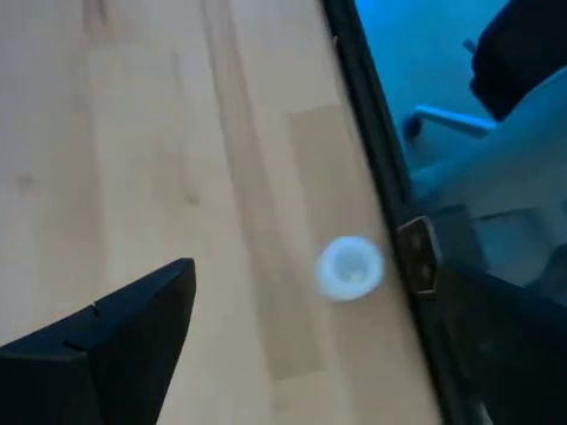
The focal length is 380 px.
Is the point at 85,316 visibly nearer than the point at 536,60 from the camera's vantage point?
Yes

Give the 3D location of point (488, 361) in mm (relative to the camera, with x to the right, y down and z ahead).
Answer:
(44, 32, 82)

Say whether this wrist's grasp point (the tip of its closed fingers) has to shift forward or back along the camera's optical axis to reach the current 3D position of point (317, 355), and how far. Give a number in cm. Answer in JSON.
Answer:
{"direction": "forward", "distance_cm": 13.7}

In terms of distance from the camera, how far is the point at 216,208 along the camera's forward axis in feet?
0.90

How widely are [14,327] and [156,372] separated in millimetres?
230

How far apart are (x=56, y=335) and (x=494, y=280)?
0.305 feet

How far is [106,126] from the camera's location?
0.29 m

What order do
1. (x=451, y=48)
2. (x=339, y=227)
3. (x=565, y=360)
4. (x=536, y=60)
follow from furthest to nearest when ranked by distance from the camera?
(x=451, y=48), (x=536, y=60), (x=339, y=227), (x=565, y=360)

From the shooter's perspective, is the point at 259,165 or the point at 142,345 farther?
the point at 259,165

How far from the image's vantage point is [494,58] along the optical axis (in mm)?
648

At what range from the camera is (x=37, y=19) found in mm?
322

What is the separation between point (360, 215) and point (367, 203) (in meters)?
0.01

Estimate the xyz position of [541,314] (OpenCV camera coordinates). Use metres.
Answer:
(0.050, 0.020, 0.073)

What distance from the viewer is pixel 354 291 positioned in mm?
199

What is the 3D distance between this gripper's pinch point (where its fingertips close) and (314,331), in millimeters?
153

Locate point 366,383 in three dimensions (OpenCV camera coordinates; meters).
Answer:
(0.053, 0.109, 0.242)

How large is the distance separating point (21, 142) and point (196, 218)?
15.1cm

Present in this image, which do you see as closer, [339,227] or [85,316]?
[85,316]

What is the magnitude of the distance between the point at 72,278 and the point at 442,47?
4.139 feet

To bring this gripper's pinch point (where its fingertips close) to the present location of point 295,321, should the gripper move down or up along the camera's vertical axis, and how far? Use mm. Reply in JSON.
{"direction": "down", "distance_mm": 52}

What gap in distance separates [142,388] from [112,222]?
0.22 m

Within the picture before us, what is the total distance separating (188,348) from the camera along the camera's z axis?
0.811 feet

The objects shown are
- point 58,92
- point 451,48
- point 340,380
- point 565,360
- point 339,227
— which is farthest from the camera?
point 451,48

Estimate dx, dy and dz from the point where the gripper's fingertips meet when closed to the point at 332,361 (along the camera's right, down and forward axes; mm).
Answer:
(23, 76, 136)

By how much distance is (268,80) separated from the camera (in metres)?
0.30

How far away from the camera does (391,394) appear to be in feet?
0.79

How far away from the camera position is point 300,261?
0.866 ft
